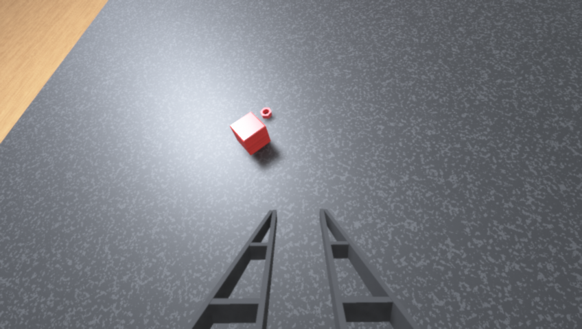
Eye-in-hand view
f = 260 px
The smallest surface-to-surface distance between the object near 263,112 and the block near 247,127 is 1.1 centimeters.
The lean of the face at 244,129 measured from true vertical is 90 deg.
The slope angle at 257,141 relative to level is 90 deg.
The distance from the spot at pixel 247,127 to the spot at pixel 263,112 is 4.2 centimeters.
